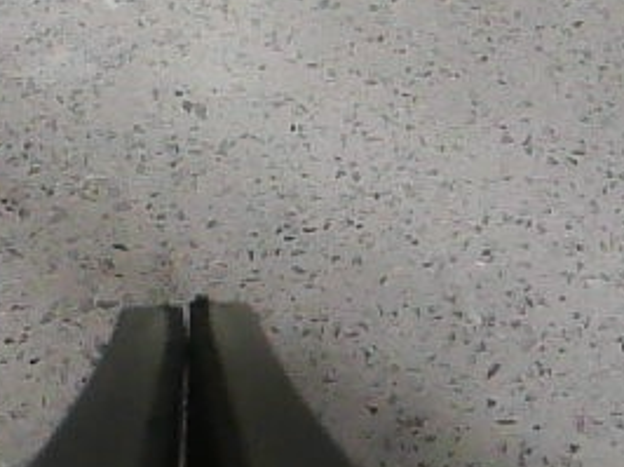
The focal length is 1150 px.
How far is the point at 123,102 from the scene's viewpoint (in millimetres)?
283

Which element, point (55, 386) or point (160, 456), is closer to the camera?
point (160, 456)

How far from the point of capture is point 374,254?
0.270 m

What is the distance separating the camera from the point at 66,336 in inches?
9.75

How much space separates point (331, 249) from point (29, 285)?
6.9 centimetres

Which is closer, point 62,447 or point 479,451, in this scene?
point 62,447

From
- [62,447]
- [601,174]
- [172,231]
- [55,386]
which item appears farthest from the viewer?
[601,174]

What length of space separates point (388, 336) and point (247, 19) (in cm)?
9.6

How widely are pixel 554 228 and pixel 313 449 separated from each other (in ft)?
0.663

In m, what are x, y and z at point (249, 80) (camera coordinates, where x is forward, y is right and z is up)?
(0.292, -0.016, 0.039)

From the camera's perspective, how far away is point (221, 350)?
0.102 meters

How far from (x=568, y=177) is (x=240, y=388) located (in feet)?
0.680

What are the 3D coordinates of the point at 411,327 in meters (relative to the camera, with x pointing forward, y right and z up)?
(0.262, 0.022, -0.020)

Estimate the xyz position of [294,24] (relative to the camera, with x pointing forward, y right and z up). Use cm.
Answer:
(30.4, -0.4, 5.5)

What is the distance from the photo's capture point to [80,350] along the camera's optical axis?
24.6 cm

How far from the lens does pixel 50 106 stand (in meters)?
0.279

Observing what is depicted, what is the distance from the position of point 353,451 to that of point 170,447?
157 mm

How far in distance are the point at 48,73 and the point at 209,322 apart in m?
0.190

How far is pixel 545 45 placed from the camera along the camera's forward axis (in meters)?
0.311

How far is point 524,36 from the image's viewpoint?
1.022 ft

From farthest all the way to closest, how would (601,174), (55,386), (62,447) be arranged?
(601,174), (55,386), (62,447)

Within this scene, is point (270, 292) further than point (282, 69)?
No

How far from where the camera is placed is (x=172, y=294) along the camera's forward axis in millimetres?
256
